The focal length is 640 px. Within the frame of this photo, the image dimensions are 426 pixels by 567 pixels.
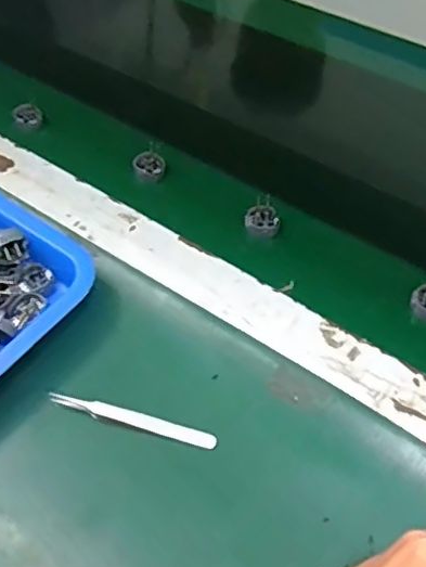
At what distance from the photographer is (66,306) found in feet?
1.517

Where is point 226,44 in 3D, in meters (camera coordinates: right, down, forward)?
(0.027, -0.490, 1.286)

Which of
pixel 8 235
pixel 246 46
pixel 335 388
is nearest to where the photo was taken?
pixel 335 388

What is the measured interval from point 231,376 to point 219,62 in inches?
38.96

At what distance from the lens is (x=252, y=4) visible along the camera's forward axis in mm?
1249

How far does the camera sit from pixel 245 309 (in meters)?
0.493

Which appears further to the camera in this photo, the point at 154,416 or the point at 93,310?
the point at 93,310

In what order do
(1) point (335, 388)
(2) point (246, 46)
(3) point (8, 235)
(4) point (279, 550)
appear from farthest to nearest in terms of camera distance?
(2) point (246, 46) → (3) point (8, 235) → (1) point (335, 388) → (4) point (279, 550)

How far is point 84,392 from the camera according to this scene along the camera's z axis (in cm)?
46.5

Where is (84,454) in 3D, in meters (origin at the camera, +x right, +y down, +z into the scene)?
(-0.084, 0.111, 0.434)

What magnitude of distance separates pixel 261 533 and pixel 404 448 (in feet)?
0.339

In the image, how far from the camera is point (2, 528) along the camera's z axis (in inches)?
16.26

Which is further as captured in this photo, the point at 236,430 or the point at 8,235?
the point at 8,235

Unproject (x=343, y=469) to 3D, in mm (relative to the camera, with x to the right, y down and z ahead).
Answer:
(82, 116, 414)

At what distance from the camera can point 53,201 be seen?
0.572 metres

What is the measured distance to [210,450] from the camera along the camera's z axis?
1.421 feet

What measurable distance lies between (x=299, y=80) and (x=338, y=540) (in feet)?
3.908

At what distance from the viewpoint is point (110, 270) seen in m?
0.515

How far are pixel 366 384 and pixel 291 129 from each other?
1.021m

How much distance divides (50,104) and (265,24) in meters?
0.803

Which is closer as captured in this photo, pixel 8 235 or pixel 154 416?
pixel 154 416

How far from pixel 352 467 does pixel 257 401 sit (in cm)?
7.5

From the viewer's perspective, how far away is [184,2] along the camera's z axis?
1.228 m
